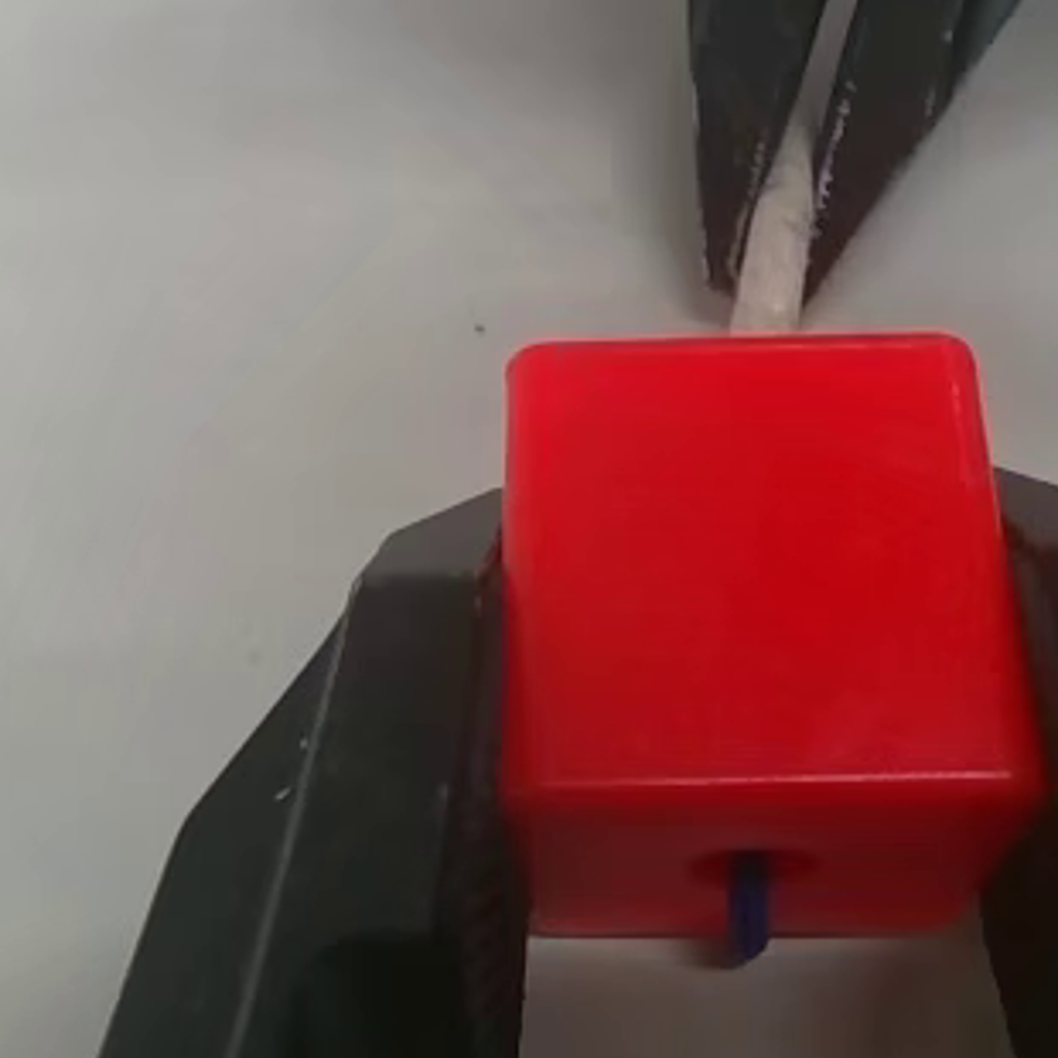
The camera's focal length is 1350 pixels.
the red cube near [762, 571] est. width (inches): 1.1
